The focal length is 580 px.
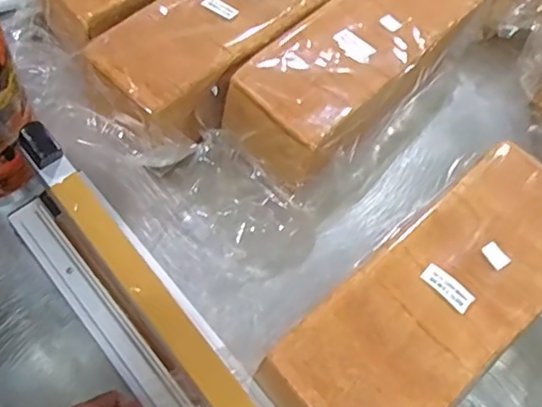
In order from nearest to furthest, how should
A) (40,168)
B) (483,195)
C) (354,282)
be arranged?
(40,168) < (354,282) < (483,195)

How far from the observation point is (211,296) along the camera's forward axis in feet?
2.10

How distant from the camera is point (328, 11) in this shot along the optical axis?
2.253 feet

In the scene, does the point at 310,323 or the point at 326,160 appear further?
the point at 326,160

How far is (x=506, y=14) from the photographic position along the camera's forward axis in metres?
0.79

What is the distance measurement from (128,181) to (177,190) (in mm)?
66

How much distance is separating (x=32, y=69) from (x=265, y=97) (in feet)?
0.92

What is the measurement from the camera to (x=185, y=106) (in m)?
0.61

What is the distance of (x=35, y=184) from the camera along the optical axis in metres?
0.65

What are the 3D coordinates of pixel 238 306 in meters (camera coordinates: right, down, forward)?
(-0.038, 0.111, 0.642)

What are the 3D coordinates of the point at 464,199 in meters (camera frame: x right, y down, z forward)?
(0.184, -0.005, 0.596)

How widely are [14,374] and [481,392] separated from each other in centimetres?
47.8

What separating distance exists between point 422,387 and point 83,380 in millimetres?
335

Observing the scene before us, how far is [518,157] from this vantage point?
62.3 centimetres

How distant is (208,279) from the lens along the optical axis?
0.65 meters

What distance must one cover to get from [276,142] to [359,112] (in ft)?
0.31

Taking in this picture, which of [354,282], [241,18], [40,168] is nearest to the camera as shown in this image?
[40,168]

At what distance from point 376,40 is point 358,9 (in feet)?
0.15

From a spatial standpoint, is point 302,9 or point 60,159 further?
point 302,9

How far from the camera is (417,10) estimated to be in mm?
707

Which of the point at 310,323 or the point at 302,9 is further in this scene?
the point at 302,9

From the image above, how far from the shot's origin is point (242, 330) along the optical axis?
0.64 meters

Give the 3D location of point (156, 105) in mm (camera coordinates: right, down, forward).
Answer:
(-121, -104, 597)
